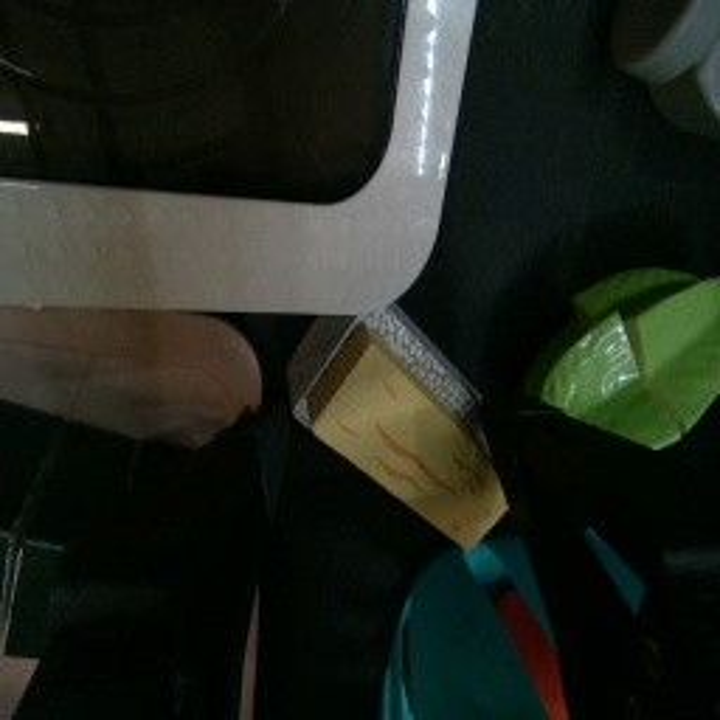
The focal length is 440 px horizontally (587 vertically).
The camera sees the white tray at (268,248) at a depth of 9.8 centimeters.
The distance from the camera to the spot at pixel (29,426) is 12.8 centimeters.
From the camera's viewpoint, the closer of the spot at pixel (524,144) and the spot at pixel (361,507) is the spot at pixel (524,144).
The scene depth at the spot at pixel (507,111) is 13.1 centimeters.
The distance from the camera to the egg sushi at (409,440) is 13.0 centimeters.
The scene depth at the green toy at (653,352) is 13.8 centimeters.
